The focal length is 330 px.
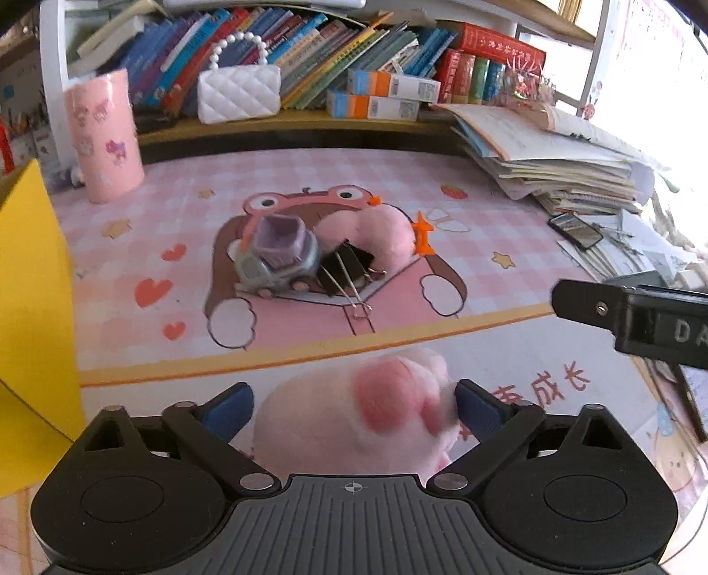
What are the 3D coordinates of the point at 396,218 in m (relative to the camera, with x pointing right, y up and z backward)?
(0.030, 0.063, -0.233)

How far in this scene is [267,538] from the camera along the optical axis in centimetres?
4.4

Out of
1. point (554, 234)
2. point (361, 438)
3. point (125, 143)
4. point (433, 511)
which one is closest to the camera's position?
point (433, 511)

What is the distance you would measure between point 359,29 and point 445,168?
0.280 metres

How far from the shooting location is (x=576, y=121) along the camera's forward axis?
13.14 inches

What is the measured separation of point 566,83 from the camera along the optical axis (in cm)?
47.2

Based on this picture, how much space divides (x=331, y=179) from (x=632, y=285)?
0.383 meters

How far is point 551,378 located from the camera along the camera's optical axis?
0.697 ft

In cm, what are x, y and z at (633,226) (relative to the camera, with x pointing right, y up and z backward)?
(44.7, 12.8, -38.0)

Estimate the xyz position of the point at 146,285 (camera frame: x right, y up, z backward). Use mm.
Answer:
(-170, 17, -231)

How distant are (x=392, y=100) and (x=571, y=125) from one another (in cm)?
27.8

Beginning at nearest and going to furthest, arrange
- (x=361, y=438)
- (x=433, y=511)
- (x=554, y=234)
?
(x=433, y=511), (x=361, y=438), (x=554, y=234)

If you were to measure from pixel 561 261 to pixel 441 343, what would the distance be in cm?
21.6

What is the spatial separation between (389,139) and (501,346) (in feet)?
1.349

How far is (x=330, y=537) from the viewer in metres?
0.045

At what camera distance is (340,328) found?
22.5cm

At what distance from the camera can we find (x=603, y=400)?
20.0 cm

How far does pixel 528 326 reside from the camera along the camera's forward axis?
0.247 m

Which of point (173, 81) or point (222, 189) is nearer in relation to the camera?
point (222, 189)

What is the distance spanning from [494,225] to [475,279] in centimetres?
11.4

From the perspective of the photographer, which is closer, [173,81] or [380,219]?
[380,219]

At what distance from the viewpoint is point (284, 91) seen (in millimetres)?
441

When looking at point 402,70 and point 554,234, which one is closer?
point 554,234
